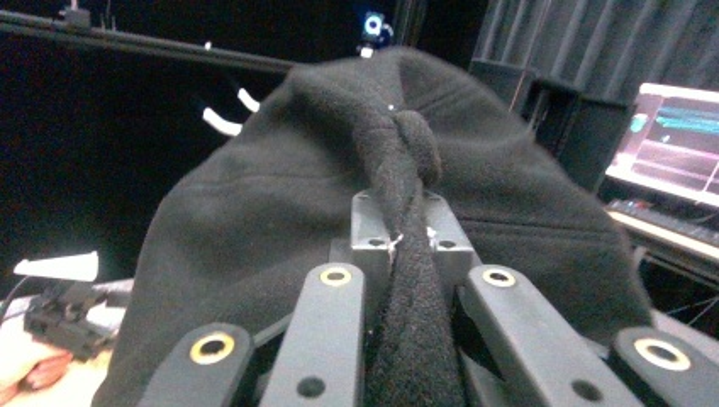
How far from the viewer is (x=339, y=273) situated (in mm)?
76

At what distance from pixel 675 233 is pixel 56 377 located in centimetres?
141.9

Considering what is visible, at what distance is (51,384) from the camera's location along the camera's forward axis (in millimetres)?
428

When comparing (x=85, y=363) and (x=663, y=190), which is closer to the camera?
(x=85, y=363)

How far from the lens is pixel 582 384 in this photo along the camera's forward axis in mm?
50

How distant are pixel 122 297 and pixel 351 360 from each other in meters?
0.606

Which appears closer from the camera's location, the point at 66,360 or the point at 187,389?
the point at 187,389

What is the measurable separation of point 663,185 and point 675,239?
0.332m

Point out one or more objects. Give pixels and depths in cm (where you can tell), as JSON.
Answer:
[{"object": "lit monitor", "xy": [679, 141], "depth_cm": 121.1}, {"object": "pinched cloth", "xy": [407, 153]}]

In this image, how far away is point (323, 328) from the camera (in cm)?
6.0

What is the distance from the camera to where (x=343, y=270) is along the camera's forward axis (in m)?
0.076

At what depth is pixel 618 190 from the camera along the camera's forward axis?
1365 millimetres

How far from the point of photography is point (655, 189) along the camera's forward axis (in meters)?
1.264

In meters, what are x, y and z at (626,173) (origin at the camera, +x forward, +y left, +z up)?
(1.333, -0.975, 0.106)

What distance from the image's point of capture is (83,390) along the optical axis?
0.428m

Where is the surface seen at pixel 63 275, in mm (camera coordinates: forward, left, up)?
(433, 350, -86)

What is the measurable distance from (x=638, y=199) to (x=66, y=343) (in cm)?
161.6

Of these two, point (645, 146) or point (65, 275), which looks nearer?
point (65, 275)
